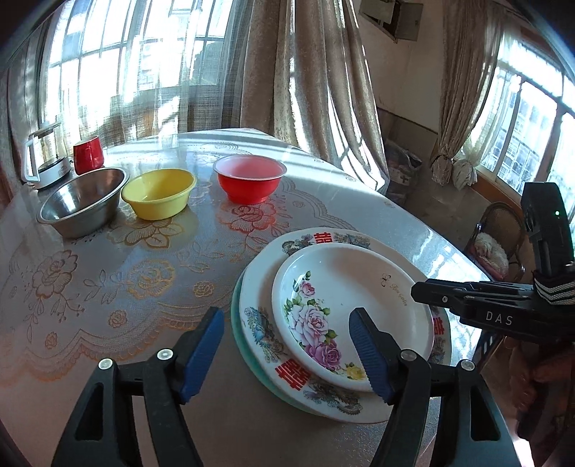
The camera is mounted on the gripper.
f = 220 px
Do you know how wide the red bowl at (x=249, y=183) is? Roughly is fine. Tell me briefly. Answer: Looks like 9 centimeters.
